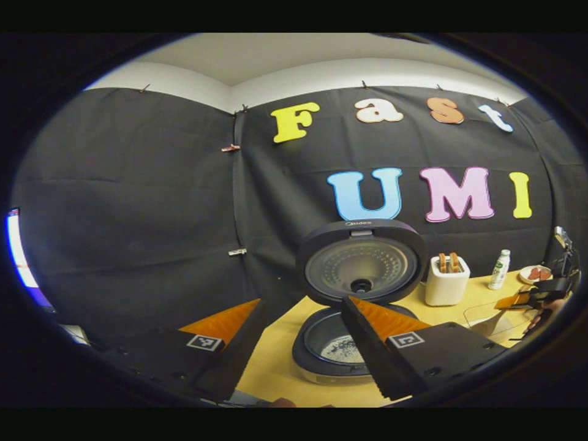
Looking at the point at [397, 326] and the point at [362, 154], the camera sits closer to the point at [397, 326].
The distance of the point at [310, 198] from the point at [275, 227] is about 26.2 centimeters.
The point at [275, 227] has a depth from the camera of 103.4 centimeters.
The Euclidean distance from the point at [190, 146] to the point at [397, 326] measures 108.6 centimeters.
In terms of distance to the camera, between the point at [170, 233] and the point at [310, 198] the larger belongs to the point at [310, 198].
